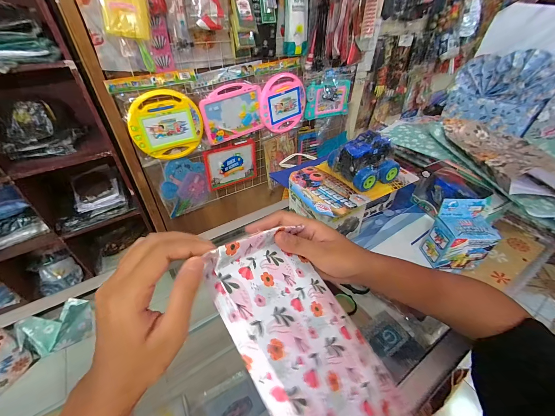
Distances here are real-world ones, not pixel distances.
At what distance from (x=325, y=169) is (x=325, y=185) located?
0.051m

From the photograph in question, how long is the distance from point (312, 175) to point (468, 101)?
0.565 m

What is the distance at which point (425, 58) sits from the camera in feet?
6.049

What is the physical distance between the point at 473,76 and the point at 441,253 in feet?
1.894

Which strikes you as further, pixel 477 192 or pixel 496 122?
pixel 496 122

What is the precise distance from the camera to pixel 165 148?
42.30 inches

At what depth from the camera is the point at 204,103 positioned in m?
1.045

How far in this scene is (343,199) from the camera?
1.314ft

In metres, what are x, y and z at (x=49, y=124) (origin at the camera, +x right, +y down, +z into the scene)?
(-0.868, -0.318, 0.940)

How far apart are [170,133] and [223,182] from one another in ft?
1.276

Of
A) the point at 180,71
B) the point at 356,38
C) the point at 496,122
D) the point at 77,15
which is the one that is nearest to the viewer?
the point at 496,122

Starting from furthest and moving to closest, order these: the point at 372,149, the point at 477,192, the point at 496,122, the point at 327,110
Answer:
1. the point at 327,110
2. the point at 496,122
3. the point at 477,192
4. the point at 372,149

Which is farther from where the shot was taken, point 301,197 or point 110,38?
point 110,38

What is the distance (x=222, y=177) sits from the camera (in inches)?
52.14

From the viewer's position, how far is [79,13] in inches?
28.73

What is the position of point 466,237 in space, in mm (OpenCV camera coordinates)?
(280, 44, 367)

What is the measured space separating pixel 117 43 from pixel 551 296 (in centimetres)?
258.6

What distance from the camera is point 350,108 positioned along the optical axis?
1.560 m

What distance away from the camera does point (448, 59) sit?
1.842 m

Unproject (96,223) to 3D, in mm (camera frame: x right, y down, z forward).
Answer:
(-829, 69, 1129)

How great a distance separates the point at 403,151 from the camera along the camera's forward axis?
629mm

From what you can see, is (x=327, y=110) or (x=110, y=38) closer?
(x=110, y=38)

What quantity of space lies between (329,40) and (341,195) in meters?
1.031
